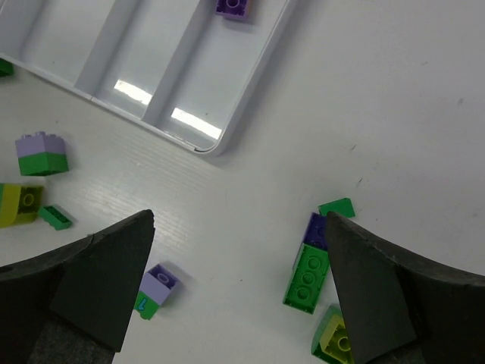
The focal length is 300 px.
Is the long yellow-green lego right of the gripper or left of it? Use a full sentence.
The side of the gripper that the long yellow-green lego is on is the left.
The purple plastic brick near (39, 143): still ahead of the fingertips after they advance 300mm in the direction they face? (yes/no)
No.
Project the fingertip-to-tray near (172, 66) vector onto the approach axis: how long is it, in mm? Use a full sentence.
Moving straight along its axis, the tool tip reaches the level of the tray after 203mm.
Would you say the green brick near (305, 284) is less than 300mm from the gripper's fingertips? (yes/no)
Yes.
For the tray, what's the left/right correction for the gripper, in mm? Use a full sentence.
The arm's lateral step to align the jaws with the tray is 75mm left.
